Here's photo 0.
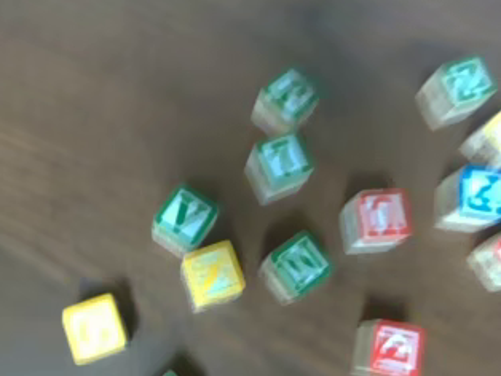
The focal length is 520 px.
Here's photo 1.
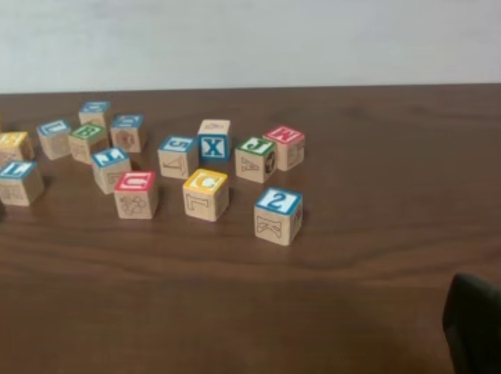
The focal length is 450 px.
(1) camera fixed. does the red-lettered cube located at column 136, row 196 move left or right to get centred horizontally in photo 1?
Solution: right
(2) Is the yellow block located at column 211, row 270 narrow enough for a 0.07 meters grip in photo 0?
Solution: yes
